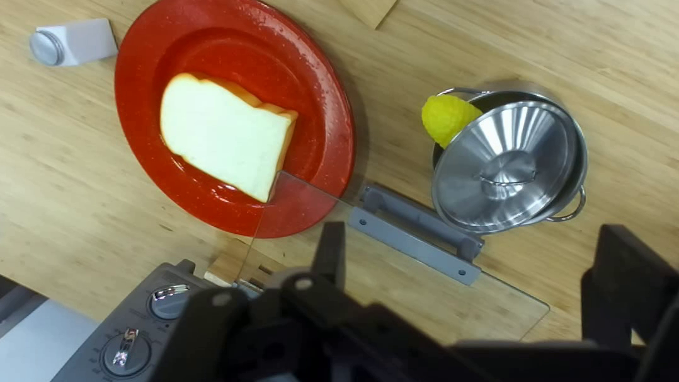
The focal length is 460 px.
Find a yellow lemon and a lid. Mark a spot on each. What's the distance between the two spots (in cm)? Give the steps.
Yellow lemon: at (448, 113), depth ≈ 32.9 cm
Lid: at (506, 161), depth ≈ 35.0 cm
Offset across the image ≈ 5.8 cm
Depth offset = 35.0 - 32.9 = 2.1 cm
Straight-line distance = √(offset across the image² + depth offset²) = √(5.8² + 2.1²) = 6.2 cm
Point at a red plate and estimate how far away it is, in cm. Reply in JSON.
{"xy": [210, 32], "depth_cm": 44.0}
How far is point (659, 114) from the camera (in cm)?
39.0
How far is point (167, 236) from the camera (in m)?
0.585
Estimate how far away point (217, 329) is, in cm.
9.7
